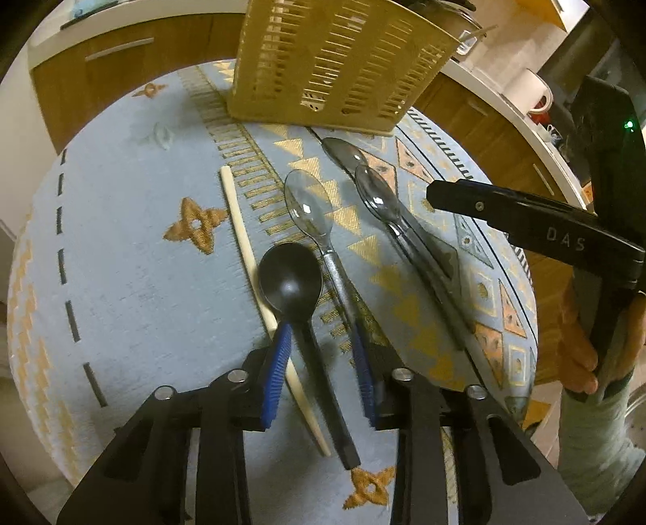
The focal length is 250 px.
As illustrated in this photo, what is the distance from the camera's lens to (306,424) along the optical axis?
11.8 centimetres

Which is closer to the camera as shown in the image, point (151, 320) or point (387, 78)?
point (151, 320)

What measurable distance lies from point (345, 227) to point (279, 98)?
0.129m

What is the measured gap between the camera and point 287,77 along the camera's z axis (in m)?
0.157

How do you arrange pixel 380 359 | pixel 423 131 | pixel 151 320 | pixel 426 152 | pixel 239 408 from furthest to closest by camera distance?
pixel 423 131 → pixel 426 152 → pixel 151 320 → pixel 380 359 → pixel 239 408

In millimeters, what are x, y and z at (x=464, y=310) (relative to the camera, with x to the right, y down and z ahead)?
(123, 37, 189)

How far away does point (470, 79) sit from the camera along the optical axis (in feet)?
1.504

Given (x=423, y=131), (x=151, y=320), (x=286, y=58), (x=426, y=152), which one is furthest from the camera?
(x=423, y=131)

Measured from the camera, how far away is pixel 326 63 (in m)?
0.149

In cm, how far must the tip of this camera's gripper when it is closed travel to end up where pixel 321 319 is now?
1.6

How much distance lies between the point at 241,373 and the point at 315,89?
0.214m

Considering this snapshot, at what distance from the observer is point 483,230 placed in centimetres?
25.1

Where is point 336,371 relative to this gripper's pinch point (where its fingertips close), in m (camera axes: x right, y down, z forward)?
(0.008, 0.025, 0.006)

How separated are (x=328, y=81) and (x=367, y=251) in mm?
149

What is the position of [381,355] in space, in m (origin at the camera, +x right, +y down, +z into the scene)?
(0.023, 0.035, 0.092)

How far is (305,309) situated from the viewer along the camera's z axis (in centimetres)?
13.4

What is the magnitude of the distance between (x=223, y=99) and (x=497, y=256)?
0.348 metres

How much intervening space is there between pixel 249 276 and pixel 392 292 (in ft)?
0.317

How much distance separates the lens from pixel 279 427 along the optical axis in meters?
0.113

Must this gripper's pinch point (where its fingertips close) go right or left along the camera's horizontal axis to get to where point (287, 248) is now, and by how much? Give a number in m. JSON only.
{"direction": "left", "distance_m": 0.019}

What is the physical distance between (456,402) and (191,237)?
0.517 ft

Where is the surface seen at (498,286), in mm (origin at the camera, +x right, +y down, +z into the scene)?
(193, 20, 223)

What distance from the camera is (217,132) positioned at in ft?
0.569

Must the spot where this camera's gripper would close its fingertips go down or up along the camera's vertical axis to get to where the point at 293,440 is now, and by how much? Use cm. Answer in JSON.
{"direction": "down", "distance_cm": 6.0}

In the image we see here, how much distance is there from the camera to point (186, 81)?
0.190 m

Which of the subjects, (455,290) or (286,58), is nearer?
(286,58)
